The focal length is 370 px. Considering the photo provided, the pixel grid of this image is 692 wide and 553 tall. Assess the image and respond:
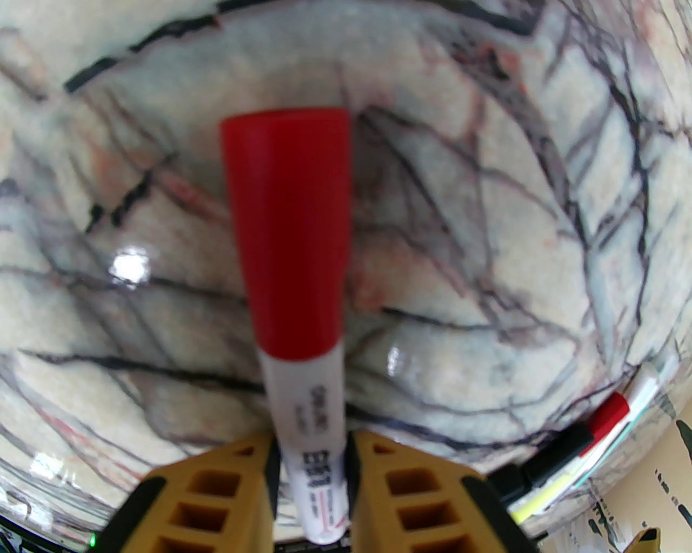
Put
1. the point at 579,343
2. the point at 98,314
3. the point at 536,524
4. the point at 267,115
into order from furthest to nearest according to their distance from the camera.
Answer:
the point at 536,524, the point at 579,343, the point at 98,314, the point at 267,115

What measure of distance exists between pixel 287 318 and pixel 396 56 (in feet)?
0.150

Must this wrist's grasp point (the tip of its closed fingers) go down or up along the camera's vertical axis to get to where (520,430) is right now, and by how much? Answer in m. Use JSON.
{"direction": "down", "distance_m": 0.020}

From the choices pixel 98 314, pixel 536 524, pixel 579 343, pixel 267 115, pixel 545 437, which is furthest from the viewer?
pixel 536 524

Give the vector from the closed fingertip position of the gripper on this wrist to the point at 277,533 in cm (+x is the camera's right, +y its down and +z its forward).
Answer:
(-1.2, 7.5, 3.5)

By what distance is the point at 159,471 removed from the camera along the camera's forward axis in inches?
2.46

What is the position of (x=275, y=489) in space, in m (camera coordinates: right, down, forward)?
(-0.010, 0.058, 0.079)

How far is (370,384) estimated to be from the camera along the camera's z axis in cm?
8.4

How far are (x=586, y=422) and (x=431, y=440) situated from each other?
10.9 cm

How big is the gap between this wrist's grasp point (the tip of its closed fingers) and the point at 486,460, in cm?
9.0

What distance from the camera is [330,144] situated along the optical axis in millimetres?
44

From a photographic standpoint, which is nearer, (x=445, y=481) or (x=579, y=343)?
(x=445, y=481)

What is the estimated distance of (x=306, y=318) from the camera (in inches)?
2.11

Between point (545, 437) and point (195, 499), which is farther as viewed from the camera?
point (545, 437)

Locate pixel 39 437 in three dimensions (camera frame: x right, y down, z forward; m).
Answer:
(-0.095, 0.059, 0.082)

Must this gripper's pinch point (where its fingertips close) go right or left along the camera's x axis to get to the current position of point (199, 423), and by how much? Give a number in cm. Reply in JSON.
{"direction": "left", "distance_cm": 2.5}

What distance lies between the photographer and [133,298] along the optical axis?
0.064 m

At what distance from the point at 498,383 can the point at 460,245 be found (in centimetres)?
5.3

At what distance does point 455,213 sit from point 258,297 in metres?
0.040

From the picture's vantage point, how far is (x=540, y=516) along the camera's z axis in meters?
0.242

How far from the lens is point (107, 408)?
0.253 feet

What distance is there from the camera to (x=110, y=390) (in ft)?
0.244

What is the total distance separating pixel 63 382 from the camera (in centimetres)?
7.2

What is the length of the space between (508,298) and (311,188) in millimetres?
60

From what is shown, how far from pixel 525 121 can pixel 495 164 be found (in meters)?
0.012

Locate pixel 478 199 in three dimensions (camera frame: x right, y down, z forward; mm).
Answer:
(32, -13, 65)
